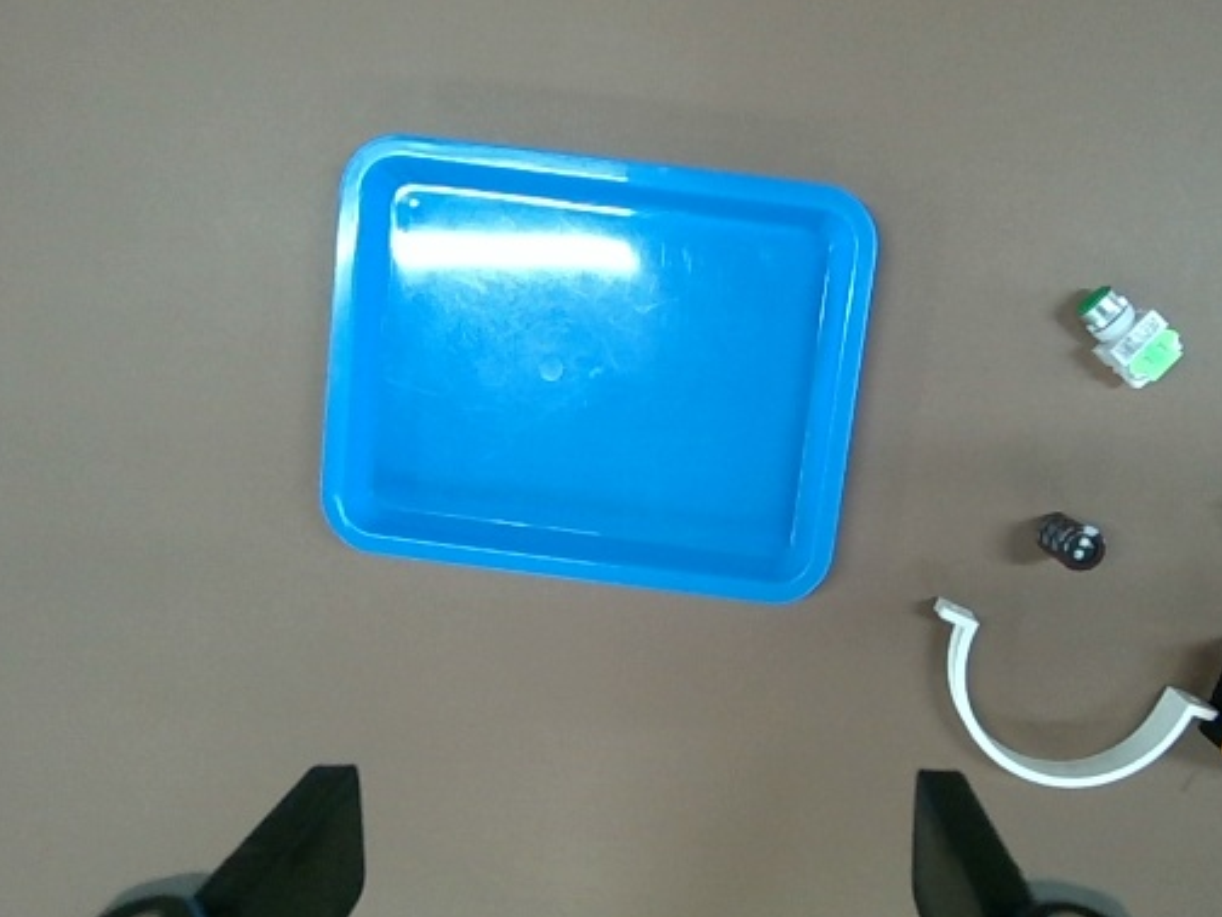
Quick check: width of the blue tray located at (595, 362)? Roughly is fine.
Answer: About 33 centimeters
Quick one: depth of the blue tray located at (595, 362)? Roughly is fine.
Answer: About 61 centimeters
